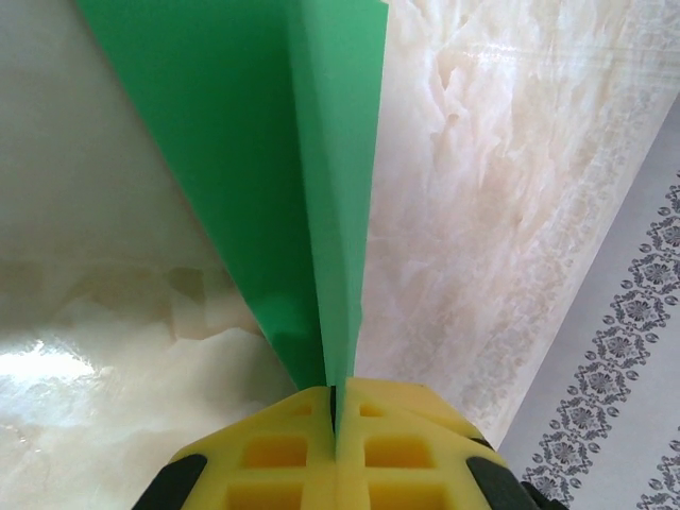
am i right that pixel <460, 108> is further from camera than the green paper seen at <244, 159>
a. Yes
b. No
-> a
